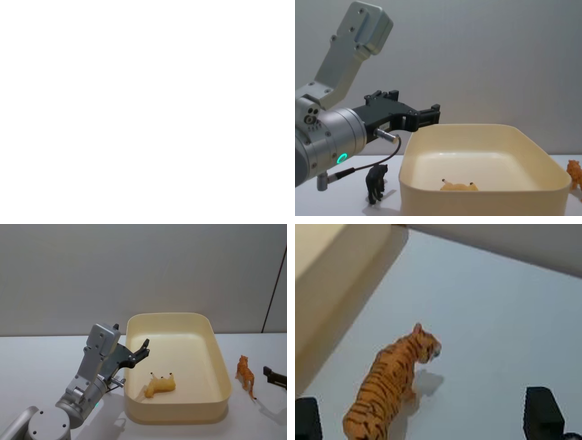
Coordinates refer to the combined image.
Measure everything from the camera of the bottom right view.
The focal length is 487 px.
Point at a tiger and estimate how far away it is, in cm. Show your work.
Position in the image: (381, 392)
Edges: (348, 409), (388, 430)
Size in the image = √((388 − 348)² + (430 − 409)²) = 45 px
True size ≈ 2.4 cm
Depth = focal length × true size ÷ size in the image = 487 × 2.4 ÷ 45 = 26.0 cm
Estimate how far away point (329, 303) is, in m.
0.349
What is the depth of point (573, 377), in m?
0.345
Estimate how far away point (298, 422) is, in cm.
16.0
